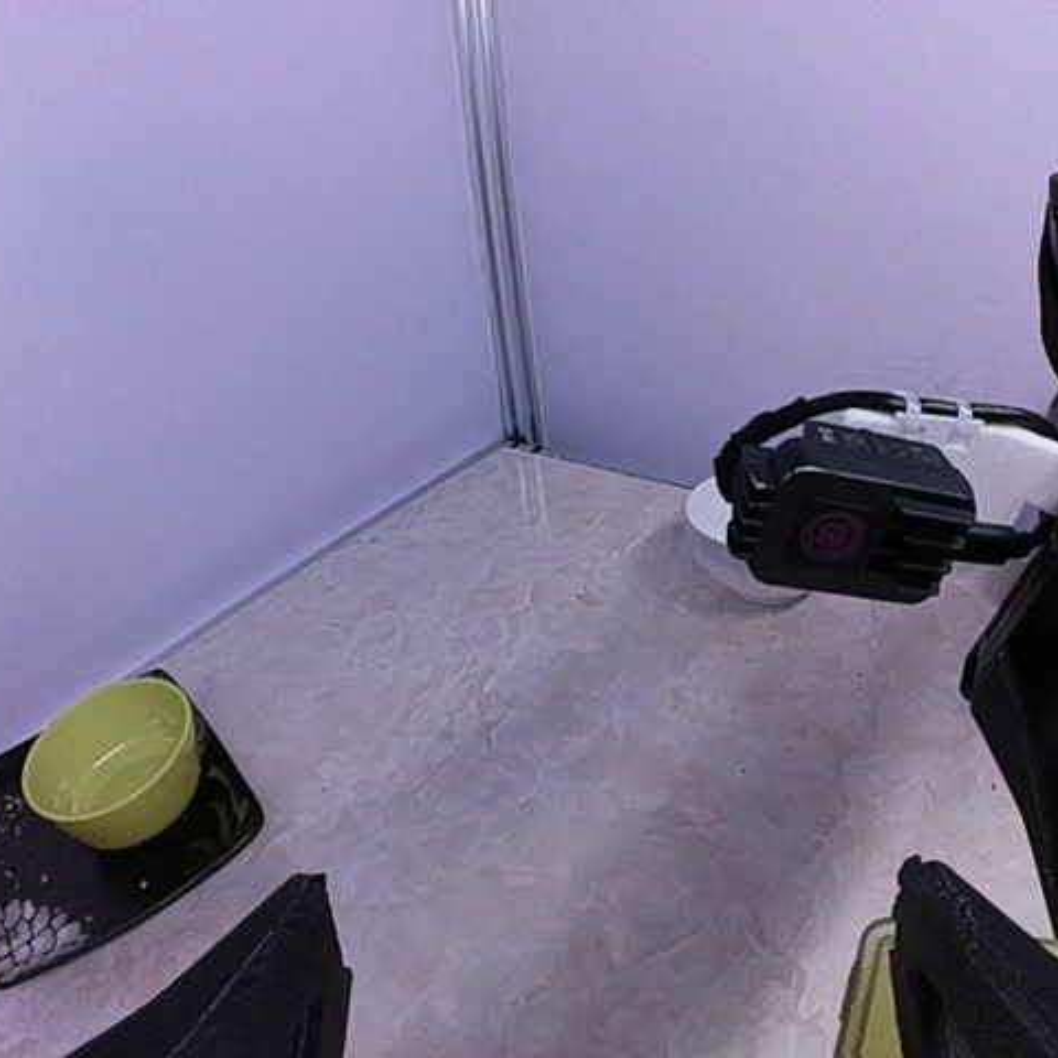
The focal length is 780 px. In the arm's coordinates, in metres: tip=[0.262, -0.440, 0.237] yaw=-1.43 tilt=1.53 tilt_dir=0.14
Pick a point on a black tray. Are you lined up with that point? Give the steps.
Black tray: pixel (42, 898)
Spot straight below the gripper: below the image
Offset right in the image ~ -0.332 m
Offset up in the image ~ 0.125 m
Image right, in the arm's axes = (cos(yaw), sin(yaw)) = (cos(-1.43), sin(-1.43)) = (0.140, -0.990)
Image up, in the arm's axes = (-sin(yaw), cos(yaw)) = (0.990, 0.140)
Move = offset right * image right + offset up * image up = -0.332 * (0.140, -0.990) + 0.125 * (0.990, 0.140) = (0.077, 0.346) m
Goal = tip + move = (0.262, -0.440) + (0.077, 0.346) = (0.339, -0.094) m
Length of the move = sqrt(0.077**2 + 0.346**2) = 0.354 m
Lined up (within 0.02 m)? 0.354 >= 0.02, so no
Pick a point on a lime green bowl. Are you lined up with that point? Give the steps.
Lime green bowl: pixel (111, 770)
Spot straight below the gripper: below the image
Offset right in the image ~ -0.317 m
Offset up in the image ~ 0.216 m
Image right, in the arm's axes = (cos(yaw), sin(yaw)) = (cos(-1.43), sin(-1.43)) = (0.140, -0.990)
Image up, in the arm's axes = (-sin(yaw), cos(yaw)) = (0.990, 0.140)
Move = offset right * image right + offset up * image up = -0.317 * (0.140, -0.990) + 0.216 * (0.990, 0.140) = (0.169, 0.344) m
Goal = tip + move = (0.262, -0.440) + (0.169, 0.344) = (0.431, -0.096) m
Length of the move = sqrt(0.169**2 + 0.344**2) = 0.383 m
Lined up (within 0.02 m)? 0.383 >= 0.02, so no
